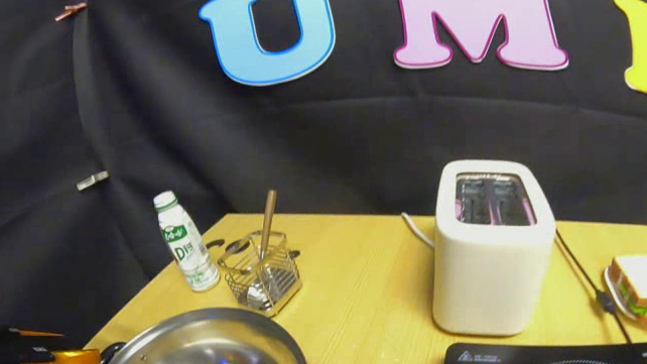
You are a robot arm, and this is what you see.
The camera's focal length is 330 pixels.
sensor-to-pixel (251, 96) distance: 74.7 centimetres.
pixel (468, 361) z-depth: 24.9 centimetres.
pixel (371, 285) z distance from camera: 48.3 centimetres.
pixel (239, 40) distance from lens: 68.3 centimetres.
pixel (613, 316) distance from lens: 26.6 centimetres.
depth at pixel (344, 105): 72.2 centimetres.
